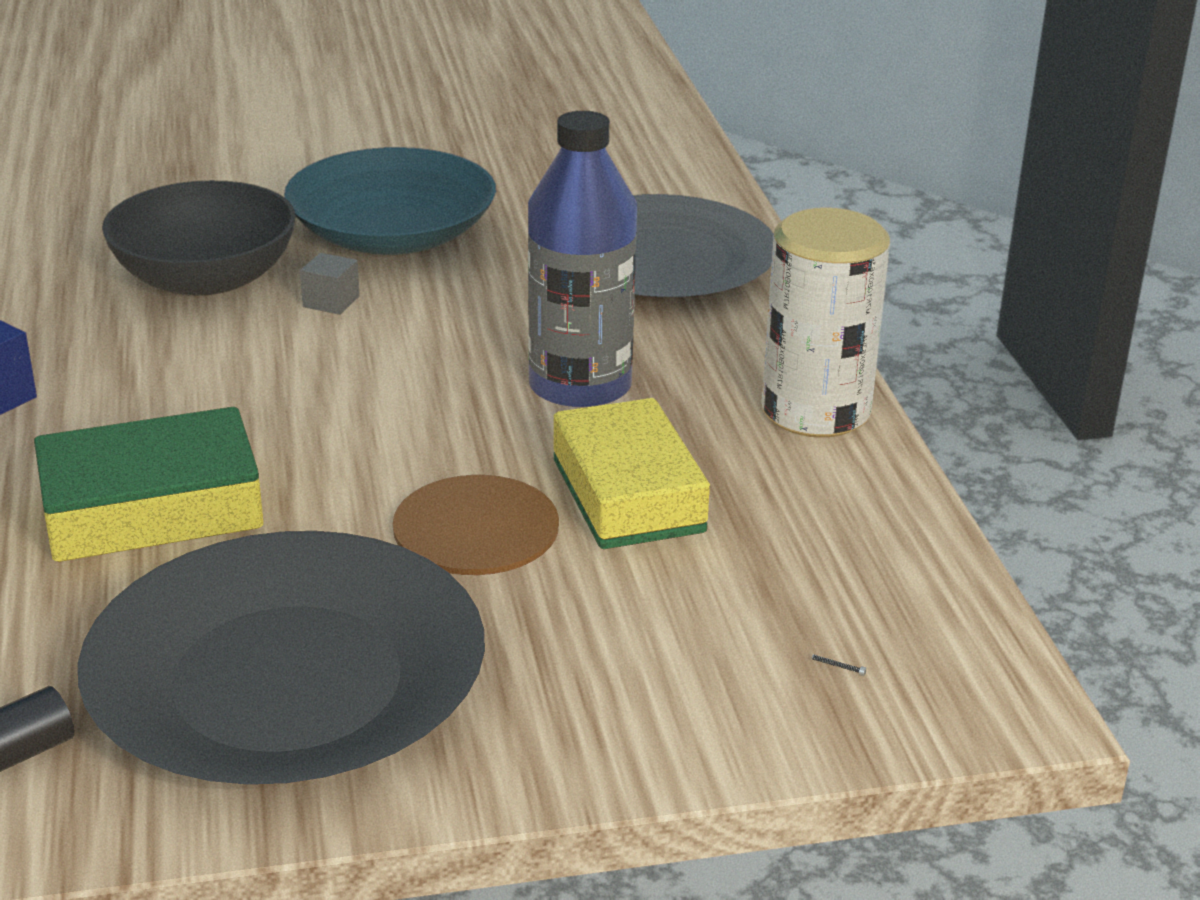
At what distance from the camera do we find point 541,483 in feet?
3.46

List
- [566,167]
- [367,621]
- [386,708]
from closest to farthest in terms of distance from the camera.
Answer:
[386,708]
[367,621]
[566,167]

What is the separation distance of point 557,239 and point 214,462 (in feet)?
0.77

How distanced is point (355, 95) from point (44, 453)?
0.62 metres

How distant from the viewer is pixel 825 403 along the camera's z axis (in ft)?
3.55

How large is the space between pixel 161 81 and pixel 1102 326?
1652 mm

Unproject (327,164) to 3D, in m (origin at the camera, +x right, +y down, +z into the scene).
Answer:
(-0.197, -0.207, 1.346)

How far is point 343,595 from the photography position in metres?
0.95

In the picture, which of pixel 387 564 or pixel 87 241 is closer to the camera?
pixel 387 564

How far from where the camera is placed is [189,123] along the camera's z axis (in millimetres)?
1483

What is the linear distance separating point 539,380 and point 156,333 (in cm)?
25.9

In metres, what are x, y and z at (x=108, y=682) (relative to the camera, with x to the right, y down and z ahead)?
(-0.231, 0.109, 0.875)

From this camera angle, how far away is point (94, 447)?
100.9 cm

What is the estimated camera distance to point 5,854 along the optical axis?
803 millimetres

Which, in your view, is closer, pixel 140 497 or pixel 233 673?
pixel 233 673

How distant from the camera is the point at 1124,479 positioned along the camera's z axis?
9.155 feet

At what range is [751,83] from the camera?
3.80 meters
